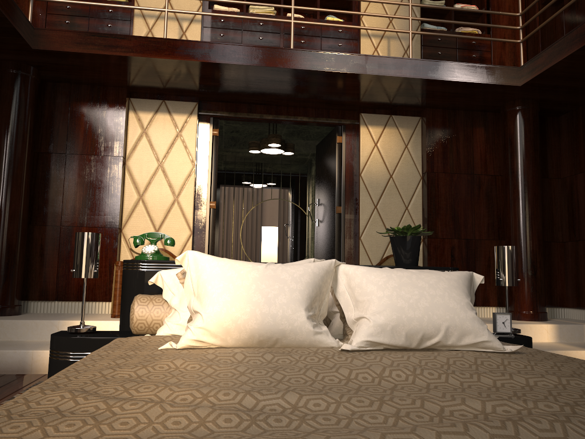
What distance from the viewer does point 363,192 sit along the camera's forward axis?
4.66 m

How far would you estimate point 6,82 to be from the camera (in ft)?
12.7

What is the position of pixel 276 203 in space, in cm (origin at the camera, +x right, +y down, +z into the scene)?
(-20, -20, 648)

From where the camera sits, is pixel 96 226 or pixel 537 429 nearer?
pixel 537 429

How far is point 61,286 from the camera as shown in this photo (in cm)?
412

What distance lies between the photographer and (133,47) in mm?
3765

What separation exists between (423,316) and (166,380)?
31.6 inches

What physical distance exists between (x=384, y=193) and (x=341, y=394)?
3923mm

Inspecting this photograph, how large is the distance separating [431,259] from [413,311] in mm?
3186

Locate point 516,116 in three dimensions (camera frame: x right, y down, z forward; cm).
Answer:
(198, -91, 448)

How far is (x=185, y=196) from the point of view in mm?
4432

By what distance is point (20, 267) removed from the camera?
3.85 meters

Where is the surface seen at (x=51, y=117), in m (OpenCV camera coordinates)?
(-2.02, -0.86, 4.25)

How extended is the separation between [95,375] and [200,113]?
3813mm

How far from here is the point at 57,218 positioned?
417cm

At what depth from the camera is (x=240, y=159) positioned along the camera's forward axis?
6481mm

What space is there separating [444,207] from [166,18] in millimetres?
2861

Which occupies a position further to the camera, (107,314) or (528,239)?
(528,239)

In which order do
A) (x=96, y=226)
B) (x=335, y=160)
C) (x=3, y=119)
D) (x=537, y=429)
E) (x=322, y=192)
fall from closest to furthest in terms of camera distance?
(x=537, y=429), (x=3, y=119), (x=96, y=226), (x=335, y=160), (x=322, y=192)

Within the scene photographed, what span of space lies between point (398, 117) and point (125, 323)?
11.3ft

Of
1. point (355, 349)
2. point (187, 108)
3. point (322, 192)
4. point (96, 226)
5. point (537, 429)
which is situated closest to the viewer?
point (537, 429)

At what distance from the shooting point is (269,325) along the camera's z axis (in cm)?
147

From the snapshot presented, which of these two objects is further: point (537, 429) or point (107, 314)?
point (107, 314)
